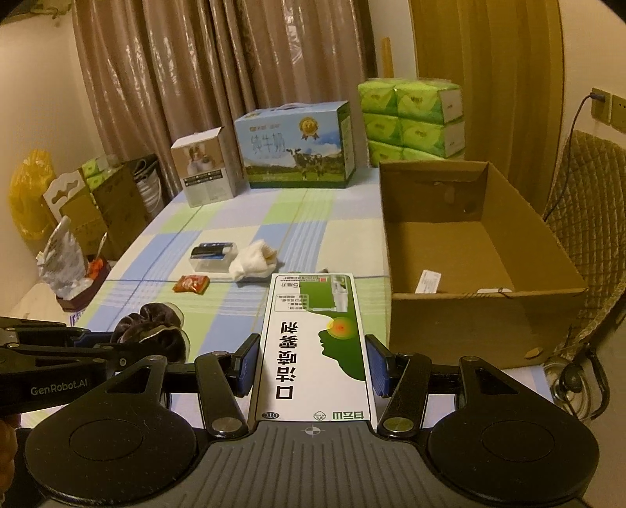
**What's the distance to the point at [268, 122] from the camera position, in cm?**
~63.4 cm

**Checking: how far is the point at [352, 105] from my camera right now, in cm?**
~136.2 cm

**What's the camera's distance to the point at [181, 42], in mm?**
~1123 mm

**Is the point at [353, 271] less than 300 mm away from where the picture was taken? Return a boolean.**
false

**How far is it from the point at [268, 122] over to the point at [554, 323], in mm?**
~679 mm

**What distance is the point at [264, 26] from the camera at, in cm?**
~110.3 cm

